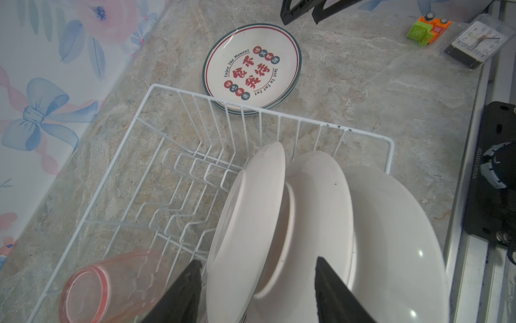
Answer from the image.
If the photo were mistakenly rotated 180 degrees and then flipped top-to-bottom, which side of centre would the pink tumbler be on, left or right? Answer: Right.
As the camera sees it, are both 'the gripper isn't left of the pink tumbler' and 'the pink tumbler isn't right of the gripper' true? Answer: Yes.
